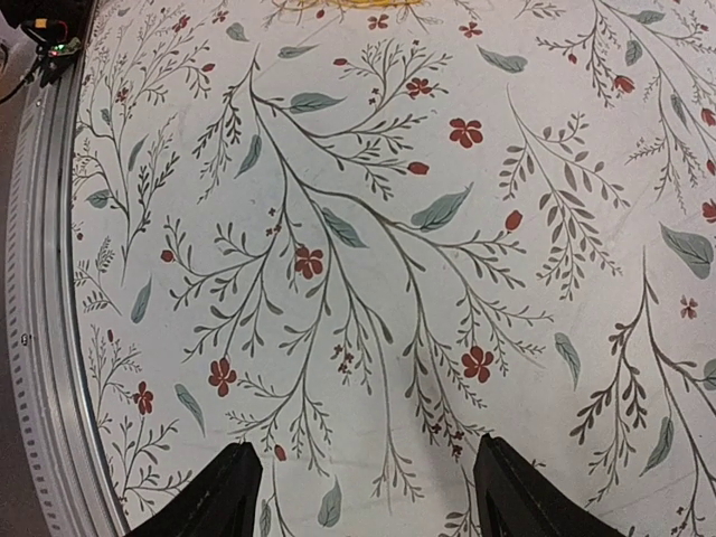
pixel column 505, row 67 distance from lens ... 16.8cm
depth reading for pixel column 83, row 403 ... 20.6cm
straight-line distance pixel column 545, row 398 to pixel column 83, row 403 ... 28.1cm
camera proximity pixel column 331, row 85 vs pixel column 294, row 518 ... pixel column 294, row 518
